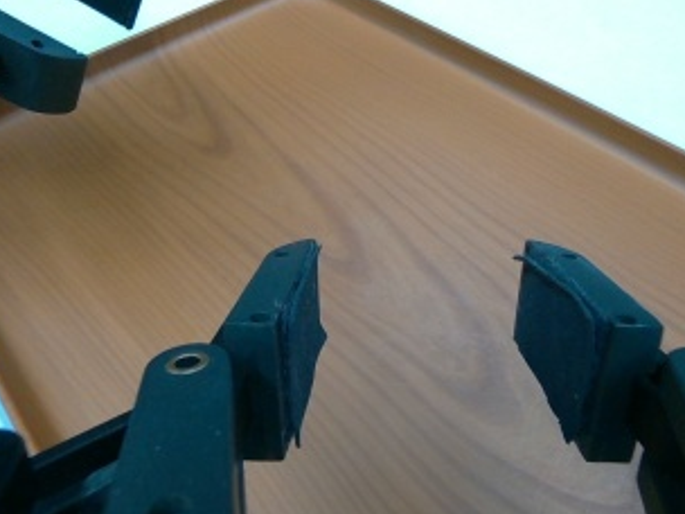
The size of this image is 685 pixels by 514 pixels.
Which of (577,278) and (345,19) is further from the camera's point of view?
(345,19)

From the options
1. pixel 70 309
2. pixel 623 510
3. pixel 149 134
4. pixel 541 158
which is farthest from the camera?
pixel 149 134

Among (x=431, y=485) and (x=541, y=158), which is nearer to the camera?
(x=431, y=485)

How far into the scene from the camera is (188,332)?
18.8 cm

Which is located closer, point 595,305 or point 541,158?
point 595,305

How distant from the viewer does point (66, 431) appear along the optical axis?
0.169 meters

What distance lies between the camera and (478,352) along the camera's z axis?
0.565 feet

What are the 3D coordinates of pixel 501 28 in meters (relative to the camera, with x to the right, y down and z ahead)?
(0.100, -0.143, 0.300)

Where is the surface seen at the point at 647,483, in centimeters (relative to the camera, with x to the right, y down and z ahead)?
(4.4, 3.3, 6.8)

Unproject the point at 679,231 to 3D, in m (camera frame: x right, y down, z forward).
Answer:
(0.142, -0.011, 0.196)

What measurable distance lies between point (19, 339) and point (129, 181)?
3.32 inches

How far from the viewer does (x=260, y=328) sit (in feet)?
0.240

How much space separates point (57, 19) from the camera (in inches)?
12.95

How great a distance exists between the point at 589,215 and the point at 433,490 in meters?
0.133

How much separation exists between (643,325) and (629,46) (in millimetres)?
283

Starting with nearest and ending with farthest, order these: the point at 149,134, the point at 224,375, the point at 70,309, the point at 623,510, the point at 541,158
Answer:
the point at 224,375
the point at 623,510
the point at 70,309
the point at 541,158
the point at 149,134

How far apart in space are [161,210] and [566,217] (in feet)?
0.589

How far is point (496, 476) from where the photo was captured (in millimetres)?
147

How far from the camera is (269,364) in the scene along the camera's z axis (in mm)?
74

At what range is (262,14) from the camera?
1.065 ft

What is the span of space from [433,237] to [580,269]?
0.388 feet

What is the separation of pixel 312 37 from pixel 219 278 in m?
0.179

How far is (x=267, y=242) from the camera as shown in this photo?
21.1 centimetres
